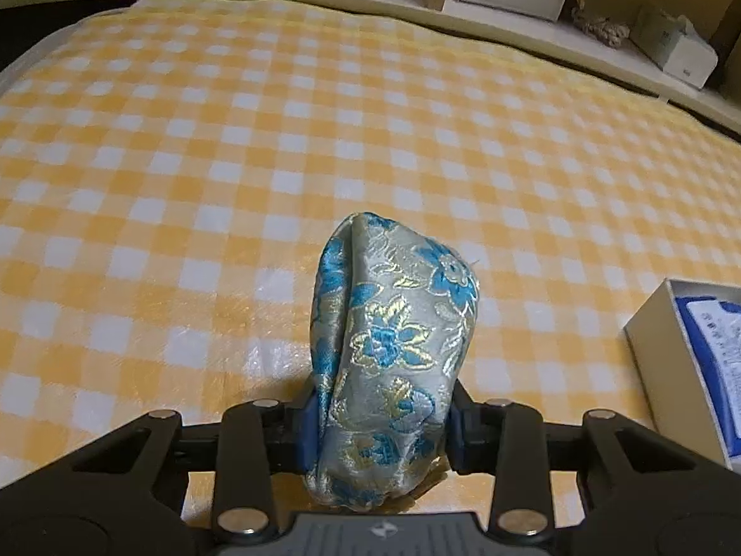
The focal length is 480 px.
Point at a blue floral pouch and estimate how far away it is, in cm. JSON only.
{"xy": [396, 301], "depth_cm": 12.3}
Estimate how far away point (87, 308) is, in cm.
19.6
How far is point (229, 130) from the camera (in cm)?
29.8
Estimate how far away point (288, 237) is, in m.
0.258
